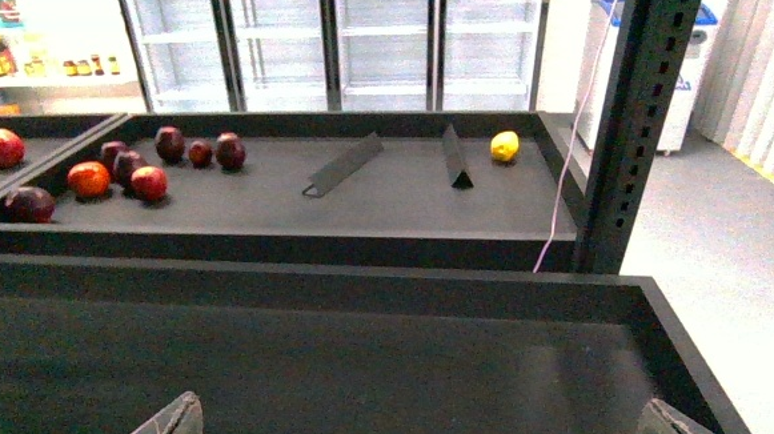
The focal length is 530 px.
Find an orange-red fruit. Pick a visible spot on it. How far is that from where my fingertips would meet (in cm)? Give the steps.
Where the fingertips would meet: pixel (417, 415), depth ≈ 10.0 cm
Orange-red fruit: pixel (0, 147), depth ≈ 138.5 cm
Forward = object depth - fingertip depth = 138.5 - 10.0 = 128.5 cm
Right of the fingertips ≈ -99.8 cm
Down from the fingertips ≈ -41.8 cm
Total distance = √(forward² + right² + down²) = √(128.5² + (-99.8)² + (-41.8)²) = 168.0 cm
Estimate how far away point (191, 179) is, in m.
1.30
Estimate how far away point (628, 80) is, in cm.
65.3
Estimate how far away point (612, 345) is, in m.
0.76
